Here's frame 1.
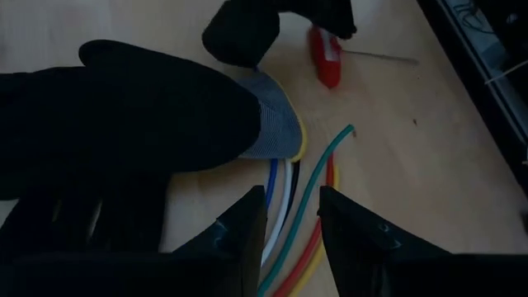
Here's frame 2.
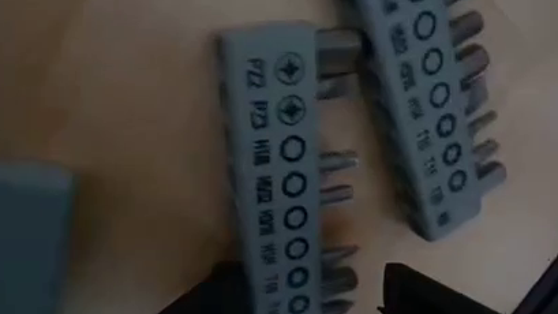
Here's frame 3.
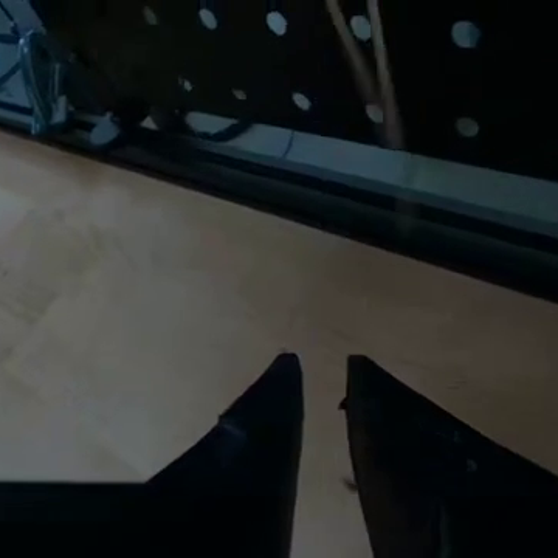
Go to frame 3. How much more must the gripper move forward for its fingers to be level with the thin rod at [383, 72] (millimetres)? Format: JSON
{"value_mm": 79}
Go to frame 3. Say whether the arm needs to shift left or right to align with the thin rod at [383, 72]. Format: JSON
{"value": "right"}
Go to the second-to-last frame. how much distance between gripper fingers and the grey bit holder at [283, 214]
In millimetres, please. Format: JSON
{"value_mm": 24}
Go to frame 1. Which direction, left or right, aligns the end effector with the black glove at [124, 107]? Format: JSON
{"value": "left"}
